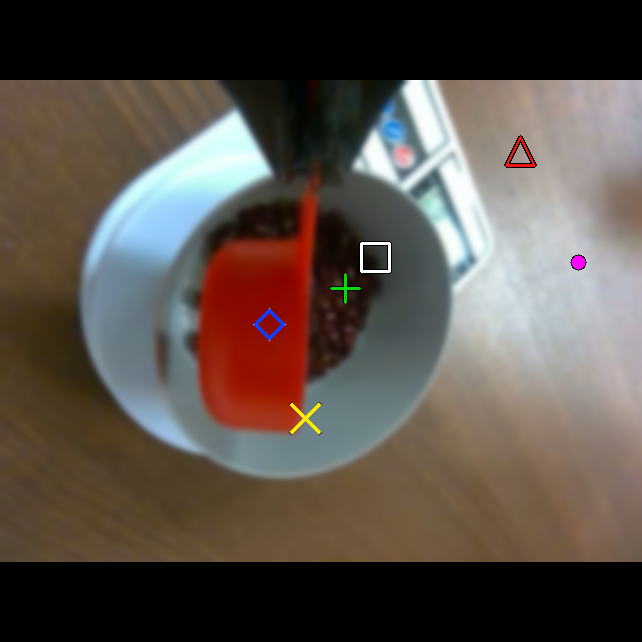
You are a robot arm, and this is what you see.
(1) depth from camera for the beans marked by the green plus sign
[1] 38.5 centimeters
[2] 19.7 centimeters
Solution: [2]
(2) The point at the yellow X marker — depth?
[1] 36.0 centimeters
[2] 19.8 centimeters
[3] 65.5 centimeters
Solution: [2]
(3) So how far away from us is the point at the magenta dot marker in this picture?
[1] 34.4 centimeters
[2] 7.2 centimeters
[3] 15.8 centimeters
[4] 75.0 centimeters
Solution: [1]
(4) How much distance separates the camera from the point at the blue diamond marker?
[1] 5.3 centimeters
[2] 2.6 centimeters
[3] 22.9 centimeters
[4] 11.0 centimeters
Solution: [4]
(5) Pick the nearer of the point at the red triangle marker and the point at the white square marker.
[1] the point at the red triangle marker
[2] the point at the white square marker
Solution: [2]
